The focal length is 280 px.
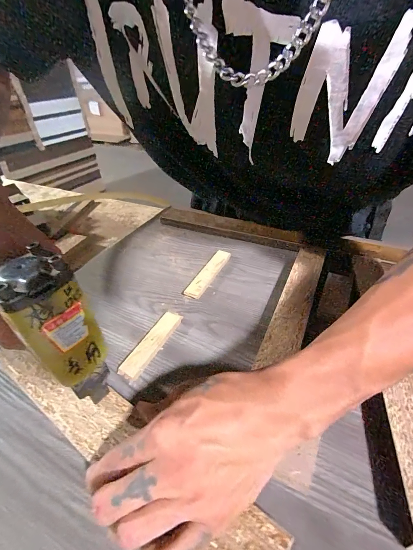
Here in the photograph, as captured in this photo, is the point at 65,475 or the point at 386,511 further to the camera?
the point at 65,475

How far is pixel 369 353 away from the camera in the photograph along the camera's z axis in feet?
0.62

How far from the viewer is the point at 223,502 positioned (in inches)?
6.59

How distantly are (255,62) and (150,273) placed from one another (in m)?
0.31

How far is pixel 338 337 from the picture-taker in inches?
7.73

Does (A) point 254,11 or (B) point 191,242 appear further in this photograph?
(B) point 191,242

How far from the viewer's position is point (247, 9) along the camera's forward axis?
0.537 feet

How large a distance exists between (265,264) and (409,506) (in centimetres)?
30.3

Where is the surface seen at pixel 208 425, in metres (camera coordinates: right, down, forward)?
(0.001, 0.095, 0.178)

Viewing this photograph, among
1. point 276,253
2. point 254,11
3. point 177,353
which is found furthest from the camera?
point 276,253

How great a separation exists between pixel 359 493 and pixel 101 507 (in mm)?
179

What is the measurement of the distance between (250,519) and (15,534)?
16.5 cm

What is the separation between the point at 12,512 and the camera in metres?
0.21

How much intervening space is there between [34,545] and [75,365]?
12.5 centimetres

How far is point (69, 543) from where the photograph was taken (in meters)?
0.19

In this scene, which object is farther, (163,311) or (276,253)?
(276,253)

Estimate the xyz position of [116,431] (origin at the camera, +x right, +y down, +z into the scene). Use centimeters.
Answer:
(-7.3, 12.7, 22.9)

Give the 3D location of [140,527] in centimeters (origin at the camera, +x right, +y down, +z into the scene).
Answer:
(-3.8, 14.3, 15.9)

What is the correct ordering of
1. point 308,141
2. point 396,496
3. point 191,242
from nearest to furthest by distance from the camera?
point 396,496
point 308,141
point 191,242

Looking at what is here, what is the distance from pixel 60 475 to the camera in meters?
0.22

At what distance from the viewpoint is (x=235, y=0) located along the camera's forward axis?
16.4 cm

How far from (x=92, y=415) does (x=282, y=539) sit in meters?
0.16

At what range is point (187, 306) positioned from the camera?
14.60 inches
